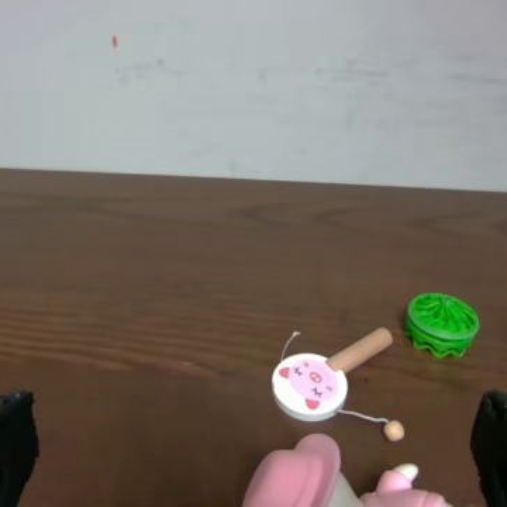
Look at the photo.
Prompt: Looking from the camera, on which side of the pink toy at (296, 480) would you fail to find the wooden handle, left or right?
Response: left

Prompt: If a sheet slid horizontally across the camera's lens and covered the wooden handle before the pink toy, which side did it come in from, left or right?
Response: right

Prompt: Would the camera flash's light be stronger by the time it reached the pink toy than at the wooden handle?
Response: yes

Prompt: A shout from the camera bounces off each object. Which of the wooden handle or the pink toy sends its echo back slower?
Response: the wooden handle

